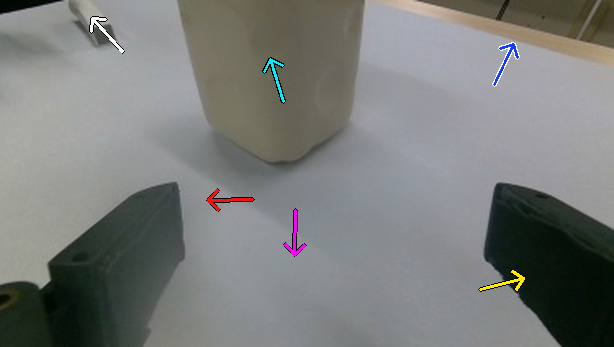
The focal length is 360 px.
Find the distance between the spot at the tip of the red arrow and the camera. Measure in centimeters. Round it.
20 centimeters
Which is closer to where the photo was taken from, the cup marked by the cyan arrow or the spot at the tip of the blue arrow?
the cup marked by the cyan arrow
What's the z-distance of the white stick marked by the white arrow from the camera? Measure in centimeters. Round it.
34 centimeters
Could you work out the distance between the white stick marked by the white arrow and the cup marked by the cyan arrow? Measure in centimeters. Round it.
28 centimeters
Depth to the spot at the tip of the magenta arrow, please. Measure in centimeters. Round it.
17 centimeters
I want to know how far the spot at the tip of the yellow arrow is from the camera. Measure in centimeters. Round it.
8 centimeters
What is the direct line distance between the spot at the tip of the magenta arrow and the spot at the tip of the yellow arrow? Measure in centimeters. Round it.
11 centimeters
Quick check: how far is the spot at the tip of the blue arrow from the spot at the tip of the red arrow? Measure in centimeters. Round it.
32 centimeters
